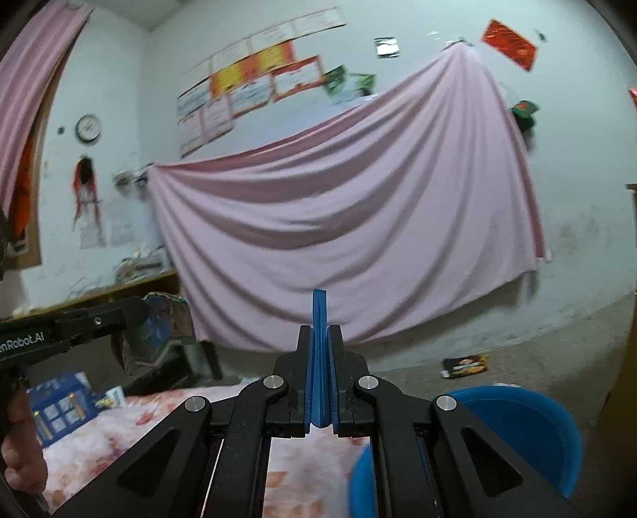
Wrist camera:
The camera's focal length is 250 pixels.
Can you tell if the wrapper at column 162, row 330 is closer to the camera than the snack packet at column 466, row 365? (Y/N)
Y
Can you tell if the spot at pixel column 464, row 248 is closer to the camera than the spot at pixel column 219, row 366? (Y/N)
Y
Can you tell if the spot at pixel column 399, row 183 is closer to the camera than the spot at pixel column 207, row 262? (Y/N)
Y
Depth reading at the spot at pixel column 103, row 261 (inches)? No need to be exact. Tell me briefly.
It's about 40 inches away.
